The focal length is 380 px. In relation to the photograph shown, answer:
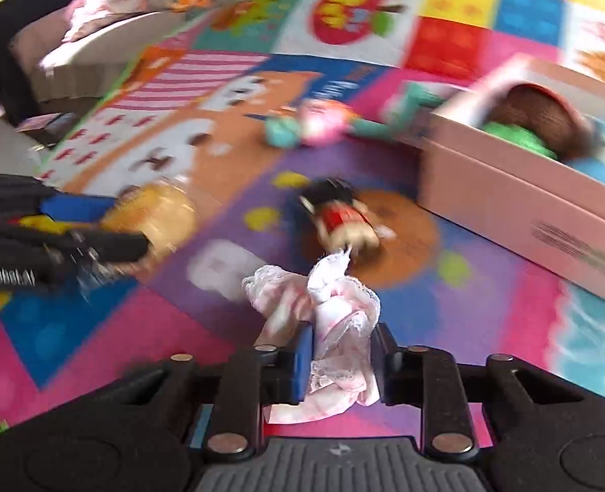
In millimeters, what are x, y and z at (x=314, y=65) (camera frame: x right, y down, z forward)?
(11, -233, 454)

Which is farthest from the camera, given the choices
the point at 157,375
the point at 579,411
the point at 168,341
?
the point at 168,341

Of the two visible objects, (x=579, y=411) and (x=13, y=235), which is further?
(x=13, y=235)

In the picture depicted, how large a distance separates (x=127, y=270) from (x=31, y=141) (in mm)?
831

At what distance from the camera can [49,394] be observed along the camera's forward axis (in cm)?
17.4

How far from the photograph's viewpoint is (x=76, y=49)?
4.312 feet

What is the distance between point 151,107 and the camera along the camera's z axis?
0.468 m

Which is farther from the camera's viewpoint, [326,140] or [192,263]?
[326,140]

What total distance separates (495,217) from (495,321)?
0.062 m

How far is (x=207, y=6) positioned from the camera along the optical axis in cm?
136.1

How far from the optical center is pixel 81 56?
1235 mm

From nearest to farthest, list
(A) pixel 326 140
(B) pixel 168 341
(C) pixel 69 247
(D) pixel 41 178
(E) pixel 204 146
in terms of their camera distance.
(C) pixel 69 247 → (B) pixel 168 341 → (A) pixel 326 140 → (E) pixel 204 146 → (D) pixel 41 178

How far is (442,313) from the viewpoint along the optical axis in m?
0.188

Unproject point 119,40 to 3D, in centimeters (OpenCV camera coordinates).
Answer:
(-73.5, -79.0, 121.2)

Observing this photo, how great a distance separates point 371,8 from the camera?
0.461 metres

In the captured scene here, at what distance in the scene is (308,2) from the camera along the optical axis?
0.512m

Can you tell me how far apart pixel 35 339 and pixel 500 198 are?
30.2 cm

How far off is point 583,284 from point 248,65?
0.499 meters

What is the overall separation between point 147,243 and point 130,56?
3.767ft

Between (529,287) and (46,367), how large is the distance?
29.3 cm

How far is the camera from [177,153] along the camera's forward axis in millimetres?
328

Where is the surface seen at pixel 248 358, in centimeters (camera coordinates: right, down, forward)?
(-1.3, 2.7, 8.8)
